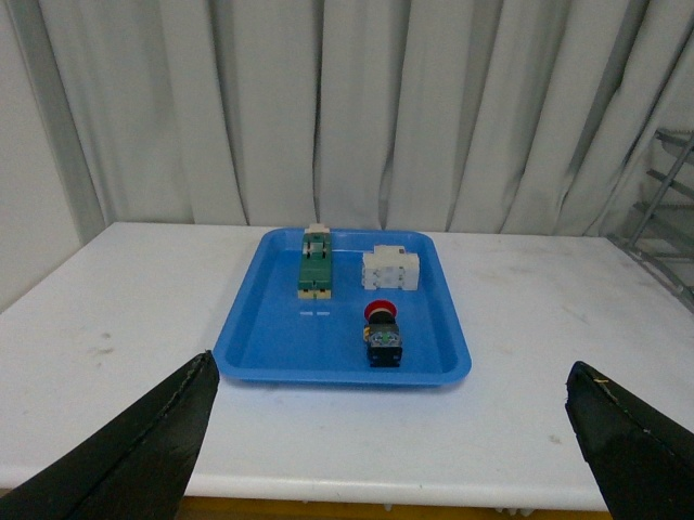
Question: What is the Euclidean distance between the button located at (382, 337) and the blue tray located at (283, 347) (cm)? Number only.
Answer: 11.6

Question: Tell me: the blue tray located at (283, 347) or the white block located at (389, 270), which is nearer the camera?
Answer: blue tray

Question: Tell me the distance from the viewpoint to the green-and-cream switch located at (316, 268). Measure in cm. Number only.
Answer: 58.2

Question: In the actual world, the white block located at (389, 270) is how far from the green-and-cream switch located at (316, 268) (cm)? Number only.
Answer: 9.9

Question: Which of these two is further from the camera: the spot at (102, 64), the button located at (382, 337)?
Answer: spot at (102, 64)

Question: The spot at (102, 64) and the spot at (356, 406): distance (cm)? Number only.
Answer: 59.0

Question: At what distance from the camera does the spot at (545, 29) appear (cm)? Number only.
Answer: 57.6

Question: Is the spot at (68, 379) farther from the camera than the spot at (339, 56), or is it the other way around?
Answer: spot at (339, 56)

